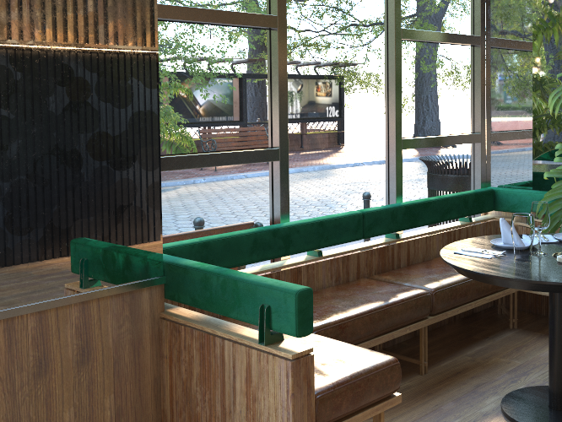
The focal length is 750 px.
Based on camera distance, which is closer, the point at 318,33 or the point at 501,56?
the point at 318,33

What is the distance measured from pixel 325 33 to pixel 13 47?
2.00 m

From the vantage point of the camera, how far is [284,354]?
2592 millimetres

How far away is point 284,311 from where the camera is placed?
261cm

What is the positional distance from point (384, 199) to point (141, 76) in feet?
7.03

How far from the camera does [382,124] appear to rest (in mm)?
4617

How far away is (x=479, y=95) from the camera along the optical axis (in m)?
5.22

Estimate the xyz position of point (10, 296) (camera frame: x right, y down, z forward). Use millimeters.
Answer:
(-916, 285, 2739)

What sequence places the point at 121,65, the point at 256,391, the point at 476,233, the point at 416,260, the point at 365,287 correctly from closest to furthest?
the point at 256,391
the point at 121,65
the point at 365,287
the point at 416,260
the point at 476,233

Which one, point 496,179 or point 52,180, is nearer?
point 52,180

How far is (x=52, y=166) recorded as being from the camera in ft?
9.12

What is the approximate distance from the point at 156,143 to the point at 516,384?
223 cm

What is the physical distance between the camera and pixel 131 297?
3050 mm

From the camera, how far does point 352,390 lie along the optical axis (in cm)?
279

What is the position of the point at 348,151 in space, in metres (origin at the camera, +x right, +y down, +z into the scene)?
(0.40, -0.35, 4.43)

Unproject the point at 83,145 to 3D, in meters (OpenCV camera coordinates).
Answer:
(-0.72, -0.24, 2.85)

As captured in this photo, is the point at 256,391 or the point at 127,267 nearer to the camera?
the point at 256,391

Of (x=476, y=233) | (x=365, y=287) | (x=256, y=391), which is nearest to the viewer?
(x=256, y=391)

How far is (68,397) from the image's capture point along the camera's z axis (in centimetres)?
293

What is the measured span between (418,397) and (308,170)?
1.35 metres

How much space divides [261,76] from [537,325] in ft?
8.06

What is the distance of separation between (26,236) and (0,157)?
0.29 meters

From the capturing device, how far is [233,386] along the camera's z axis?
9.27 feet
